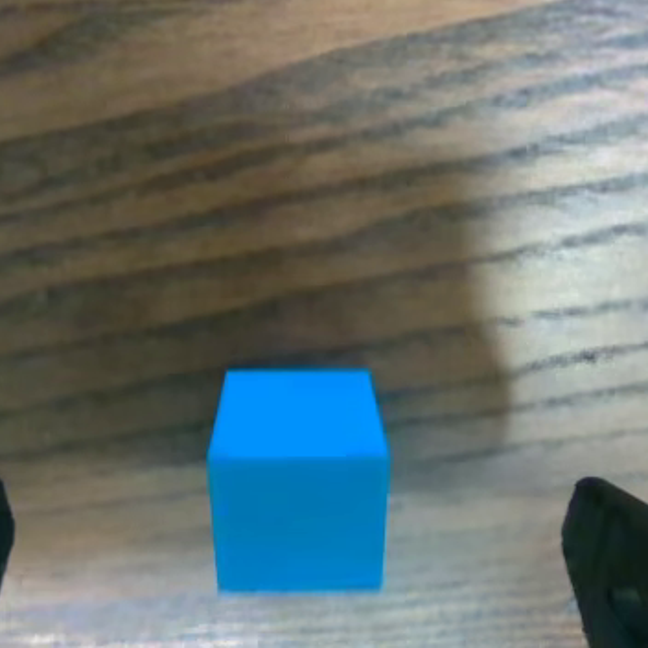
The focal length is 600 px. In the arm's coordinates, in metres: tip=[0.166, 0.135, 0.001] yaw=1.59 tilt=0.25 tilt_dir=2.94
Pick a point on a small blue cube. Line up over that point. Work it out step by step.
Small blue cube: at (299, 474)
Going straight down, the gripper lands at: (290, 501)
Offset right in the picture: about 0.001 m
Offset up in the picture: about 0.011 m
Picture right, in the arm's axes = (cos(yaw), sin(yaw)) = (cos(1.59), sin(1.59)) = (-0.019, 1.000)
Picture up, in the arm's axes = (-sin(yaw), cos(yaw)) = (-1.000, -0.019)
Move = offset right * picture right + offset up * picture up = 0.001 * (-0.019, 1.000) + 0.011 * (-1.000, -0.019) = (-0.011, 0.001) m
Goal = tip + move = (0.166, 0.135) + (-0.011, 0.001) = (0.155, 0.136) m
Distance to move = sqrt((-0.011)^2 + 0.001^2) = 0.011 m
Lined up to begin with (within 0.02 m)? 0.011 < 0.02, so yes
